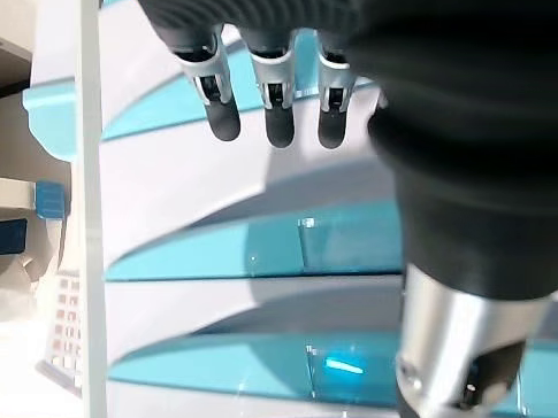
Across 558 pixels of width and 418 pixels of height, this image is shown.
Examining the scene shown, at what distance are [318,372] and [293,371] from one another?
0.013 metres

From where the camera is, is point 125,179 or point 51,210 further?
point 51,210

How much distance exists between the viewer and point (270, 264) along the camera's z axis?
0.189 meters

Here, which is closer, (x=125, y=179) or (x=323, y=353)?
(x=323, y=353)

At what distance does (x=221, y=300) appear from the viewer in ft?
0.653

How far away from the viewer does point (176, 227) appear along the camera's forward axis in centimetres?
22.2

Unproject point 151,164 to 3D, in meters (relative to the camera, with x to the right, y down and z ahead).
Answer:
(-0.083, -0.029, 0.239)

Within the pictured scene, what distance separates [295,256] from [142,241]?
0.353ft

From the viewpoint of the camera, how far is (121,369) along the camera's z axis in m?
0.221

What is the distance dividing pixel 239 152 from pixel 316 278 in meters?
0.085

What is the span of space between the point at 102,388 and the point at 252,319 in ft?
0.386

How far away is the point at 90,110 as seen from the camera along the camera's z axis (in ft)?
0.889

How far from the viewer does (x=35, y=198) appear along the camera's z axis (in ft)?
3.659

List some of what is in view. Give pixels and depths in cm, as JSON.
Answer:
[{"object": "stacked drawers", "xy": [280, 250], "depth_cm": 18.7}]

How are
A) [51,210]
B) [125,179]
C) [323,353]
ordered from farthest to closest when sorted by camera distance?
[51,210] → [125,179] → [323,353]

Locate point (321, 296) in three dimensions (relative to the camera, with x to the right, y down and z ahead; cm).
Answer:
(2.1, 4.5, 17.6)

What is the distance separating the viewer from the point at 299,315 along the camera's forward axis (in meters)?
0.179

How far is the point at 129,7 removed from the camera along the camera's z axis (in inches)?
10.41
